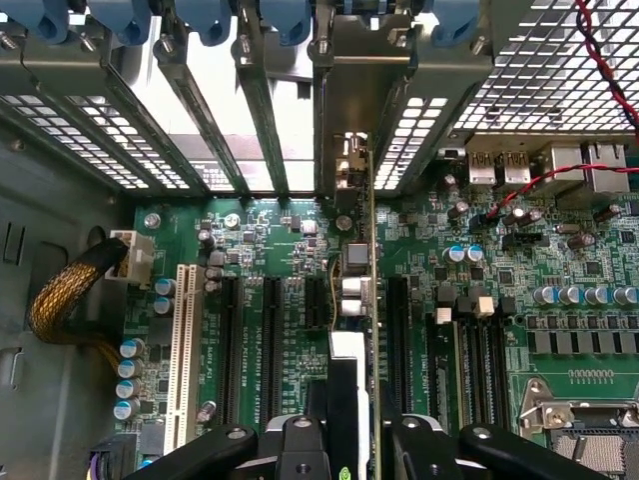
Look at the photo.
As the crow flies, the capacitors at (126, 388) to the spot at (319, 25) is 6.7in.
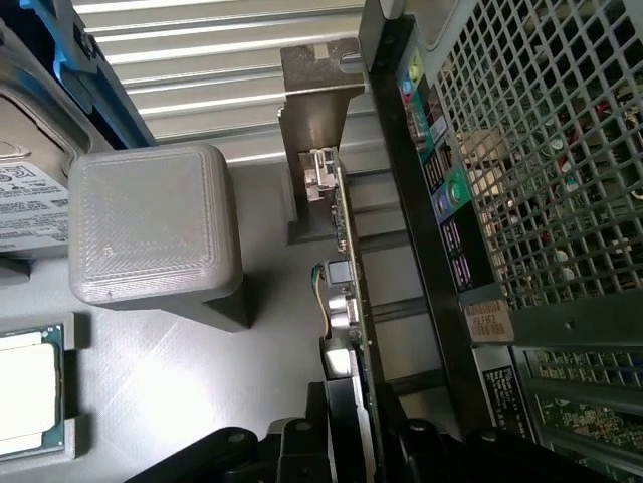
As the crow flies, the grey block at (150, 220) to the cpu at (31, 387) is 6.3in.
